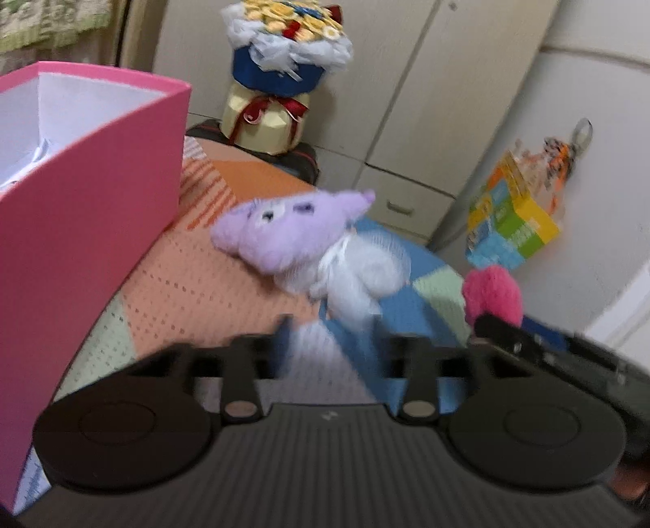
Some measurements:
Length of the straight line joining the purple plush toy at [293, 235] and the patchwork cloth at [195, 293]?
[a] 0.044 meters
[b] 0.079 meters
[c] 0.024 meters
[b]
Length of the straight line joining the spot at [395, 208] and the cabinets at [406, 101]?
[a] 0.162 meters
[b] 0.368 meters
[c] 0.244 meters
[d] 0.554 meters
[b]
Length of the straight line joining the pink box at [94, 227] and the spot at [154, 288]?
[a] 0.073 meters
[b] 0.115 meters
[a]
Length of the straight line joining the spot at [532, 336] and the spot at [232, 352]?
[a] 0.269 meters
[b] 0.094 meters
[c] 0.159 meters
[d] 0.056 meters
[c]
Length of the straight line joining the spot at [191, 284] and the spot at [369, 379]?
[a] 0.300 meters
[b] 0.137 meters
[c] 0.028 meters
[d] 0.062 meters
[b]
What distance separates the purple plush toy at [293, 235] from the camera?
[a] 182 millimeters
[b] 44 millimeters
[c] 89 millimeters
[a]
